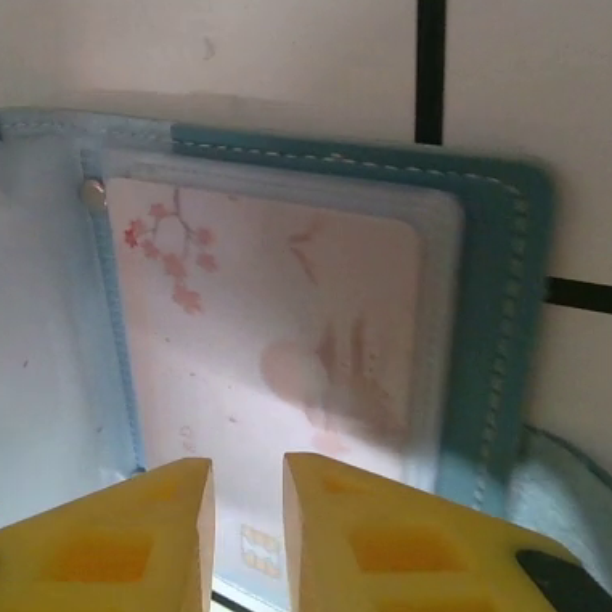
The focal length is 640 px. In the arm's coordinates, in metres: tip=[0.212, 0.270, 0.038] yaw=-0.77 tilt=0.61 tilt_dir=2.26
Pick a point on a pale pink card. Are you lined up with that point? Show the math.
Pale pink card: at (283, 296)
Going straight down, the gripper lands at: (321, 410)
Error right in the picture ≈ -0.007 m
Error up in the picture ≈ 0.021 m
Picture right, in the arm's axes = (cos(yaw), sin(yaw)) = (cos(-0.77), sin(-0.77)) = (0.718, -0.696)
Picture up, in the arm's axes = (-sin(yaw), cos(yaw)) = (0.696, 0.718)
Move = error right × picture right + error up × picture up = -0.007 × (0.718, -0.696) + 0.021 × (0.696, 0.718) = (0.010, 0.020) m
Target = tip + move = (0.212, 0.270) + (0.010, 0.020) = (0.222, 0.290) m
Distance to move = √(0.010² + 0.020²) = 0.022 m
Lined up (within 0.02 m)? 0.022 ≥ 0.02, so no
